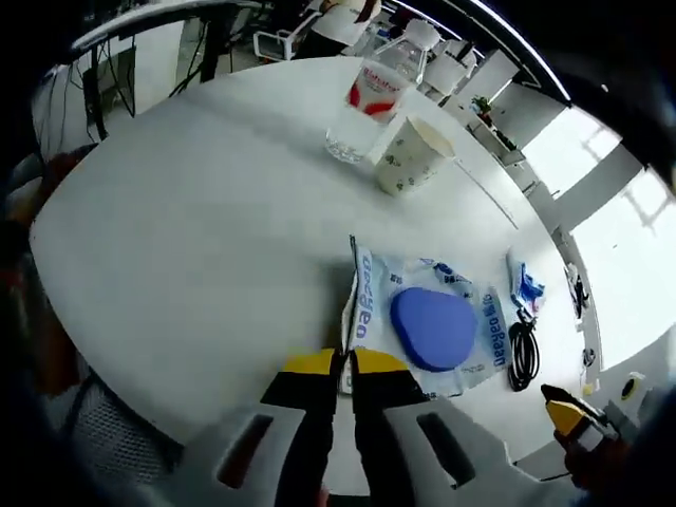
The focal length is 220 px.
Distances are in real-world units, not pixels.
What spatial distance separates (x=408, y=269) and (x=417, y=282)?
0.015 metres

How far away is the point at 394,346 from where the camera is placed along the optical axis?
15.4 cm

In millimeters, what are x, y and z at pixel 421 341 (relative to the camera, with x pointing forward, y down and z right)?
(160, 71, 61)

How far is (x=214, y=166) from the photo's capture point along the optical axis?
16.3 centimetres

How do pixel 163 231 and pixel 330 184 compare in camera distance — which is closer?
pixel 163 231

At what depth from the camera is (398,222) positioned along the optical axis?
0.231 m

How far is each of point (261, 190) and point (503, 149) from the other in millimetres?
3665

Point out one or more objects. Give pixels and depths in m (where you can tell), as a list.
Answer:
- paper cup [412,153]: 0.191 m
- blue pack [525,290]: 0.313 m
- water bottle [370,101]
- cable [524,355]
- clear printed bag [429,327]

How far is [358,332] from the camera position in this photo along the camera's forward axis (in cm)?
13.7

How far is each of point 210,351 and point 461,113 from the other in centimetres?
339.8

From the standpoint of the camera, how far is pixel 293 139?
22.1 cm

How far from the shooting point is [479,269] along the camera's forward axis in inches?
10.64

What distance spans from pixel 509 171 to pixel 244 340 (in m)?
3.813

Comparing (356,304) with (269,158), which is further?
(269,158)

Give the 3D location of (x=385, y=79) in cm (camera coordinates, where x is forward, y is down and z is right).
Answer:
(14.9, -14.9, 3.5)

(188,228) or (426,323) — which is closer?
(188,228)

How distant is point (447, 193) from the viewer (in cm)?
32.6

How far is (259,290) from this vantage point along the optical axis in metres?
0.137
